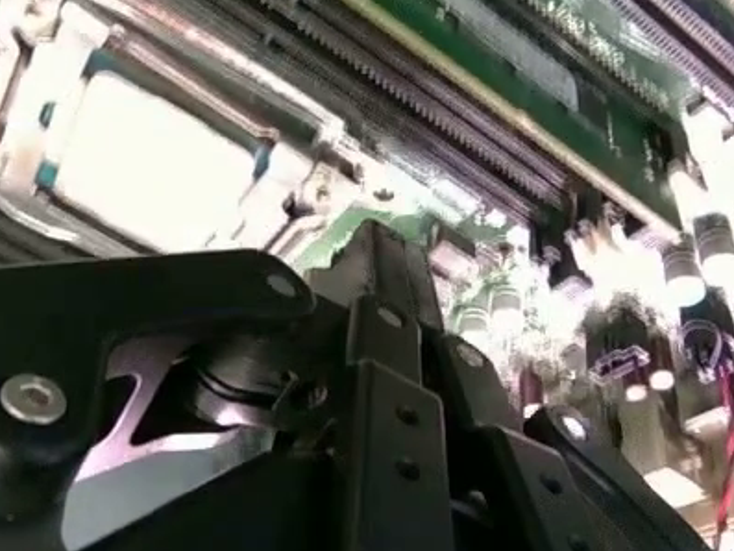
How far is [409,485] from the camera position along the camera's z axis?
0.080m

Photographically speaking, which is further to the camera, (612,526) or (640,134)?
(640,134)

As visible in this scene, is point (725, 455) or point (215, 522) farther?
point (725, 455)

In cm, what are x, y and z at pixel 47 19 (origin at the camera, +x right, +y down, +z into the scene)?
(-6.3, -5.1, 14.3)

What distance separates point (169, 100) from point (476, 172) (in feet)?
0.218

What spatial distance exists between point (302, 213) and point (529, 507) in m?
0.102

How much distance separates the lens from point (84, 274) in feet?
0.307

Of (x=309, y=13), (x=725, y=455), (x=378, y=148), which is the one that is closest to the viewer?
(x=309, y=13)

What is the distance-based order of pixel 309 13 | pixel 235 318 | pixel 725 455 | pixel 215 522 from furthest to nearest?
pixel 725 455 > pixel 309 13 > pixel 235 318 > pixel 215 522

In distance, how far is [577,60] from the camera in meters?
0.138

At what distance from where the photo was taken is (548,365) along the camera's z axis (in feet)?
0.679

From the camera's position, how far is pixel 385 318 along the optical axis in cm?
11.8

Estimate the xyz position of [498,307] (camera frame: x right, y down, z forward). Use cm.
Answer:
(3.2, 0.8, 18.4)

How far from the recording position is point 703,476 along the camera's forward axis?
191 mm

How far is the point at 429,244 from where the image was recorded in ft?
0.578

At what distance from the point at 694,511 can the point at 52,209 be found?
0.185 meters

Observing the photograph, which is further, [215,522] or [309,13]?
[309,13]

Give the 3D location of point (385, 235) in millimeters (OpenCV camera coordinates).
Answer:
(4, -8, 149)

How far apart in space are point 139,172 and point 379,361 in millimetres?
89

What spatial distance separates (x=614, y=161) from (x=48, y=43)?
11.1 cm

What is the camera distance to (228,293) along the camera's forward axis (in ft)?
0.350

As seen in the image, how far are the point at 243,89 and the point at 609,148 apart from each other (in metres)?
0.074

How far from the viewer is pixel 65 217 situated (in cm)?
18.6
